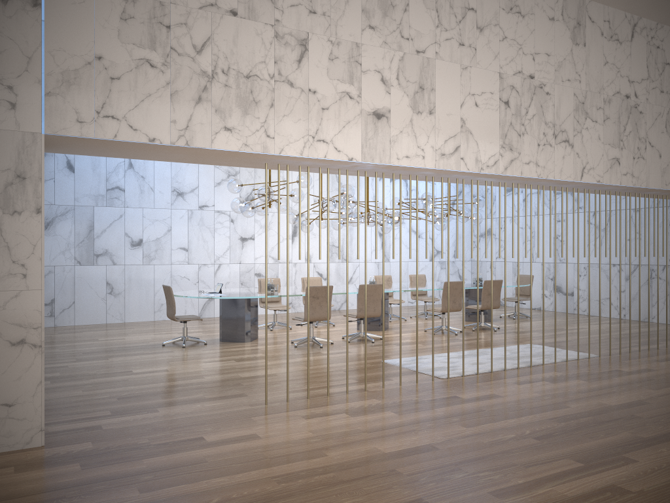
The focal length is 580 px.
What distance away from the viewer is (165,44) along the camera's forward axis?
5116mm

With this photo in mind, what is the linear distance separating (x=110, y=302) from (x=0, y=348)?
8.26 meters

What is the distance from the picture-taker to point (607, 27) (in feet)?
26.7

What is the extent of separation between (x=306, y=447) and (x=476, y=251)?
13.6 m

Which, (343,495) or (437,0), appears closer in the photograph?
(343,495)

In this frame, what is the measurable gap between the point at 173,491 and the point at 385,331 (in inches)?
307

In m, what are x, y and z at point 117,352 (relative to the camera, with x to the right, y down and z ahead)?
(-3.36, 1.55, 8.95)

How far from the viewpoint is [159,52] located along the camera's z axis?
5.09m

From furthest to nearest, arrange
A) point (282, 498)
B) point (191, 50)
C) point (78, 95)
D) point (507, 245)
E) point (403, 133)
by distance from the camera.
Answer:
point (507, 245) > point (403, 133) > point (191, 50) > point (78, 95) > point (282, 498)

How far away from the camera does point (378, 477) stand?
4007mm

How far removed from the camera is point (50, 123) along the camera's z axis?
15.3 feet

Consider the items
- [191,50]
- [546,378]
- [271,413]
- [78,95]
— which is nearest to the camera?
[78,95]

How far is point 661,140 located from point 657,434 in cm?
551

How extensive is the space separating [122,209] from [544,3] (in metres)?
9.18

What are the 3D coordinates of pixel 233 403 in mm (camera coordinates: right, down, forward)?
(-1044, 1554, 5955)

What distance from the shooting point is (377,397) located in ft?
20.2

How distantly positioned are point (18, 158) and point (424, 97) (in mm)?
4152

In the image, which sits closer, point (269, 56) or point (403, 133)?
point (269, 56)

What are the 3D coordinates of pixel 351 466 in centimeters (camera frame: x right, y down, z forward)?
(12, 156, 420)

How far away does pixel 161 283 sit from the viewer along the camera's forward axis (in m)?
13.0

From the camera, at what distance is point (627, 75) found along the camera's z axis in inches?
330

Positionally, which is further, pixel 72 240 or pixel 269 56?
pixel 72 240

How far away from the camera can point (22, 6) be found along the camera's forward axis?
456cm
